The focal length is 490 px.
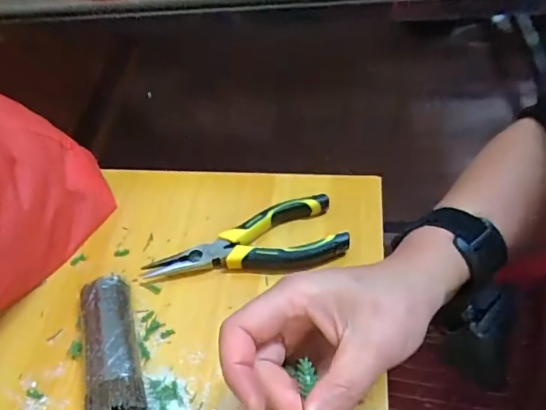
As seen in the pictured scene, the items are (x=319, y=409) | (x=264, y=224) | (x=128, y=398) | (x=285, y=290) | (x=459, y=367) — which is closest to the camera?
(x=319, y=409)

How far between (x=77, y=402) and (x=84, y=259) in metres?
0.126

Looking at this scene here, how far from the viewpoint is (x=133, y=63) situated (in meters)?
0.679

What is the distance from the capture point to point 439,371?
1.161 ft

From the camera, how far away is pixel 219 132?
80.8cm

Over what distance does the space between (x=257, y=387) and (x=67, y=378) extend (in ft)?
0.627

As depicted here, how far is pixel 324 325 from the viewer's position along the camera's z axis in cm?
22.5

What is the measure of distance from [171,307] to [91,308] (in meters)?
0.059

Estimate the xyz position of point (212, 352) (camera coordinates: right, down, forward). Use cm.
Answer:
(-4.3, 10.5, 33.6)

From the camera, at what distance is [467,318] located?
29.1 cm

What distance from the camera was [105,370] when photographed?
30.3 centimetres

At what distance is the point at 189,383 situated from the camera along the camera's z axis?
321 millimetres

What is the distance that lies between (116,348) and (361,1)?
0.458 metres

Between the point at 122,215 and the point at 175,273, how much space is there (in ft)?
0.299

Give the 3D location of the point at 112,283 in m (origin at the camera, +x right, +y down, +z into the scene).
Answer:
(-0.120, 0.058, 0.354)

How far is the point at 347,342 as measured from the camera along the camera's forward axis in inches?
8.69

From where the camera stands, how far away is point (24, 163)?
367 mm

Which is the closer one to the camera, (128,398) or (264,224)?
(128,398)

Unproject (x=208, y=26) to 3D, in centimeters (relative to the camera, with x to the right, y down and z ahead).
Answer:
(-7.9, -21.3, 59.9)

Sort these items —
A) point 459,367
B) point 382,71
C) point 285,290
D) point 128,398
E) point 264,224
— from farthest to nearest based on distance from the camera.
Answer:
point 382,71, point 264,224, point 459,367, point 128,398, point 285,290

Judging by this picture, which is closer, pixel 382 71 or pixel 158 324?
pixel 158 324

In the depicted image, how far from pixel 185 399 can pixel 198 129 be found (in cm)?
56.4

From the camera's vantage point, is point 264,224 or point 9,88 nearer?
point 264,224
